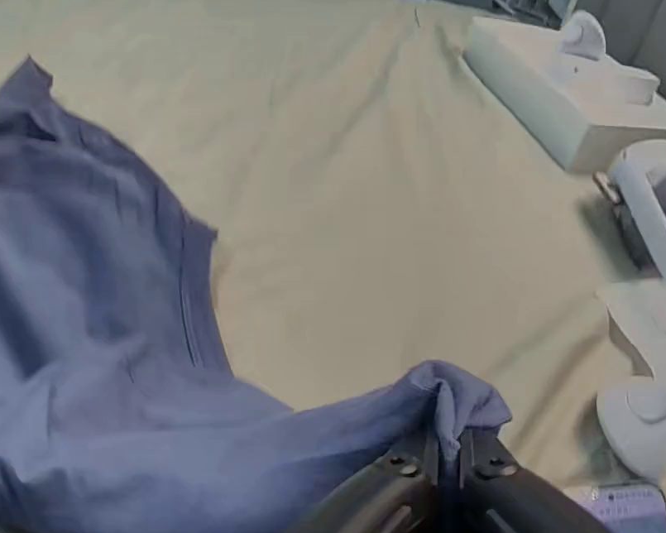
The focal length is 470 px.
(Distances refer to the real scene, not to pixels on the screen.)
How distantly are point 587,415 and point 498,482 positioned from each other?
0.20m

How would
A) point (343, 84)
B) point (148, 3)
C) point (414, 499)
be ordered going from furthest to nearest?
point (148, 3) > point (343, 84) > point (414, 499)

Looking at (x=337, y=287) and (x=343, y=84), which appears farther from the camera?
(x=343, y=84)

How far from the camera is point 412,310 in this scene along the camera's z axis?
28.3 cm

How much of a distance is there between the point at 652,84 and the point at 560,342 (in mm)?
434

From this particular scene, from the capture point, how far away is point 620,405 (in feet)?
0.73

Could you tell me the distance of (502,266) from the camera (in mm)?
320

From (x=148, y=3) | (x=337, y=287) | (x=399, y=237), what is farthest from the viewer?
(x=148, y=3)

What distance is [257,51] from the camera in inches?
20.54

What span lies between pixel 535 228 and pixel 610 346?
0.12 metres

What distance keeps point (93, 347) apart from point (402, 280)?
186 millimetres

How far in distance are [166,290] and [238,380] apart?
6.7cm

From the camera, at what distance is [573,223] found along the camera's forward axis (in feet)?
1.22

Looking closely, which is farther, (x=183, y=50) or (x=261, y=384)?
(x=183, y=50)

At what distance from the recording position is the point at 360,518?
7.3 centimetres

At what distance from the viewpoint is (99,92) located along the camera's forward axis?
16.26 inches

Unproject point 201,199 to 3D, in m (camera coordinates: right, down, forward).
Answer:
(-0.094, -0.046, 0.329)

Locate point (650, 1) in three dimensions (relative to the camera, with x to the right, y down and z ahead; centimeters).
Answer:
(47.5, -41.9, 53.6)

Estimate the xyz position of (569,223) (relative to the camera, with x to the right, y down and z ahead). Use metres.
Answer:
(0.203, -0.037, 0.370)

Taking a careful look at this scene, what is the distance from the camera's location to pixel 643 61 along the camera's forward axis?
565 millimetres

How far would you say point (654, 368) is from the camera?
0.25 metres

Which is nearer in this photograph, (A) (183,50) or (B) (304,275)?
(B) (304,275)

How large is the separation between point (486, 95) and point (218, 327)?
0.44 m
